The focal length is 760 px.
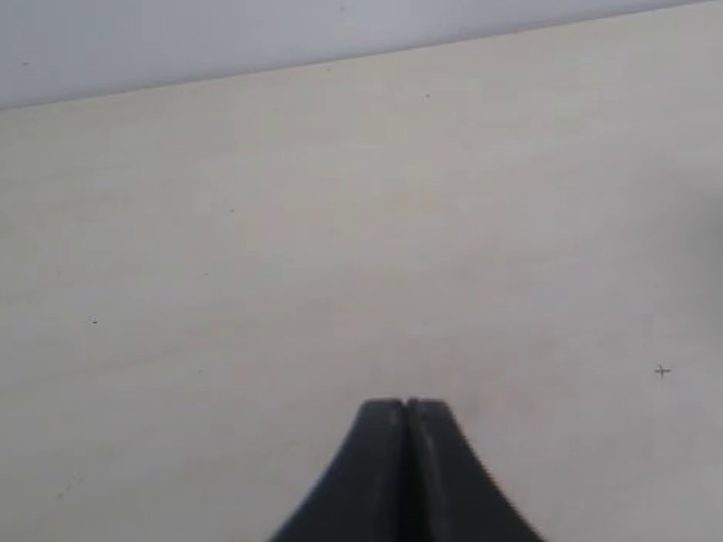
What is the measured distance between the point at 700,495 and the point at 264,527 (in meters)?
0.213

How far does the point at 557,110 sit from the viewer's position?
60.5 centimetres

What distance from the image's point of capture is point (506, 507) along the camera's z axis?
0.086 metres

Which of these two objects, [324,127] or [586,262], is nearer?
[586,262]

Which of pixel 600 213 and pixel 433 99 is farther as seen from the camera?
pixel 433 99

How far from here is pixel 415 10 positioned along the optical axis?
0.659 metres

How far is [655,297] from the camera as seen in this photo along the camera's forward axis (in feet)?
1.513

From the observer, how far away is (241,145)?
0.581 metres

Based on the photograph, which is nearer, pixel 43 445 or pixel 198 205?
pixel 43 445

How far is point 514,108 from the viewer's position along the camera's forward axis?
60.8 centimetres

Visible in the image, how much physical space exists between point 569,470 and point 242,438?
169 millimetres

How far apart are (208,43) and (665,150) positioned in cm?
37.4

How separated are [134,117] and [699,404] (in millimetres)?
459

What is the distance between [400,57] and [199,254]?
11.07 inches

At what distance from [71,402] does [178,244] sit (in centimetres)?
12.7

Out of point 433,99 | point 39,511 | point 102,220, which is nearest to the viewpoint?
point 39,511

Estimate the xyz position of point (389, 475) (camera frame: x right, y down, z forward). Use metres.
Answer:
(0.003, 0.025, 0.092)

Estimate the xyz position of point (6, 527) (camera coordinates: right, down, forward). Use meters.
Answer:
(-0.166, 0.121, 0.374)

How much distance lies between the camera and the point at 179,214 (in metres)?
0.528

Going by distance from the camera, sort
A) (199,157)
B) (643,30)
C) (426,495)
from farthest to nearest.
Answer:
(643,30) > (199,157) > (426,495)

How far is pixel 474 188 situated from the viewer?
0.540m

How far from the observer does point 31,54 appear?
60.0cm

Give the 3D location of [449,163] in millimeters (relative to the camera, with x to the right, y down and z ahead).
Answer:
(65, -80, 560)
